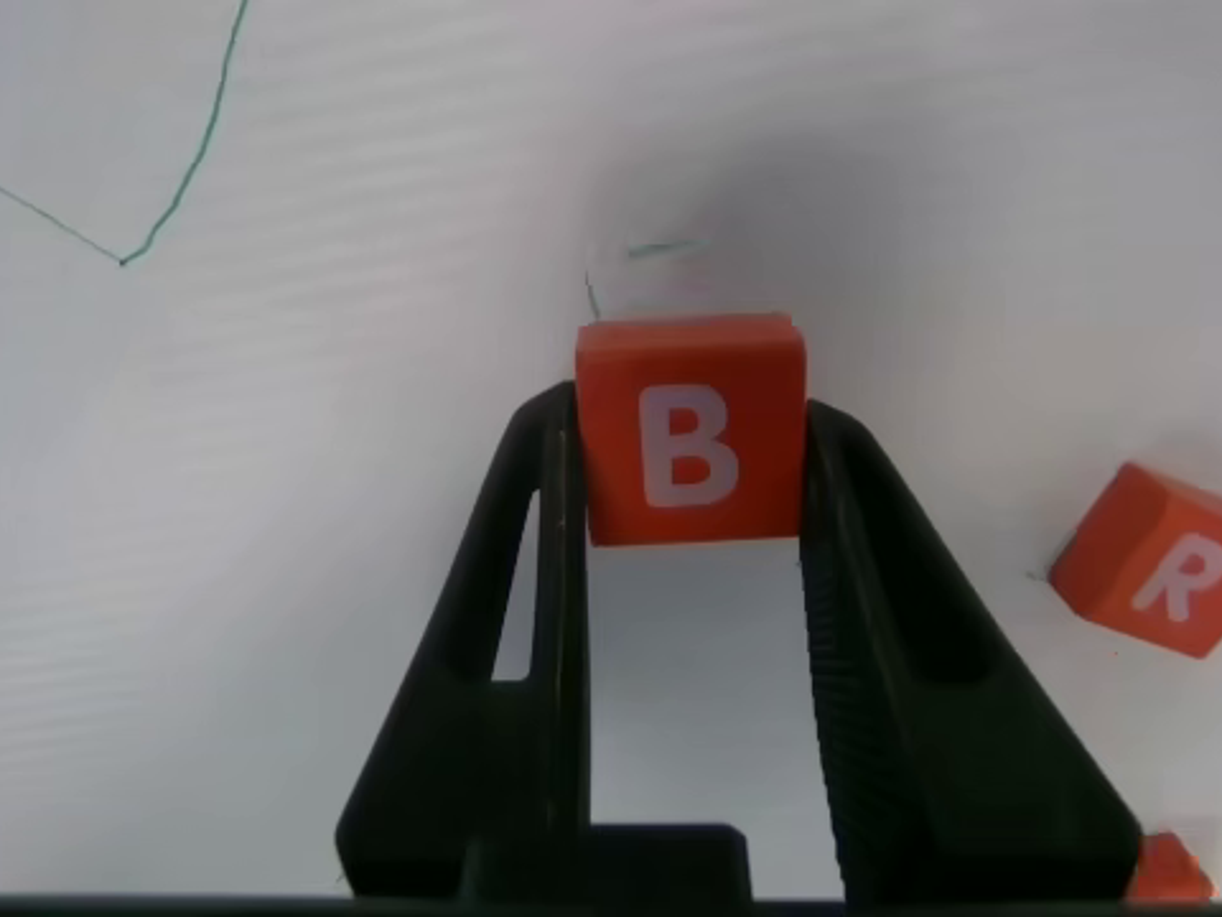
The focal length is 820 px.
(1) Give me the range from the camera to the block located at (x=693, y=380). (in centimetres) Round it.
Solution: 11
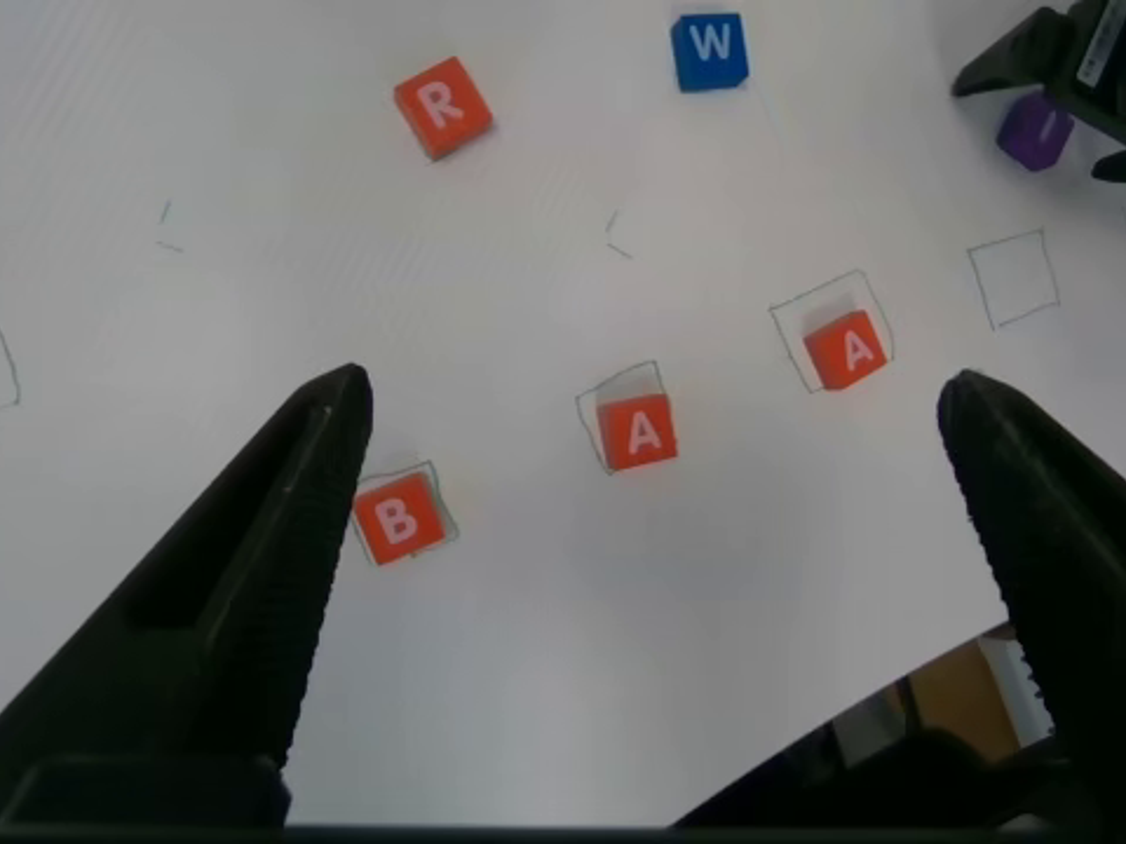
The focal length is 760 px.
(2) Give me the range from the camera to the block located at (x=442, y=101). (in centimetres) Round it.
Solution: 31
